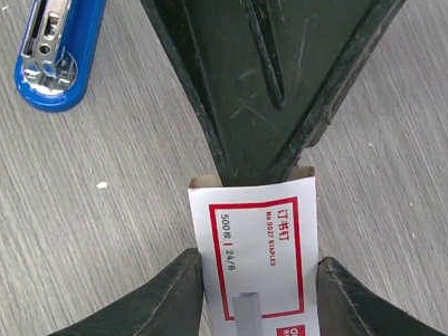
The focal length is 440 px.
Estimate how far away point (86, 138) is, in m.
0.250
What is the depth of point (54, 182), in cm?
24.3
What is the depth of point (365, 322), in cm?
8.7
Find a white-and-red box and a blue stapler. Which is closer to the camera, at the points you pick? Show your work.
White-and-red box: at (257, 231), depth ≈ 13.2 cm
Blue stapler: at (54, 66), depth ≈ 22.4 cm
Depths: 13.2 < 22.4
Closer to the camera: white-and-red box
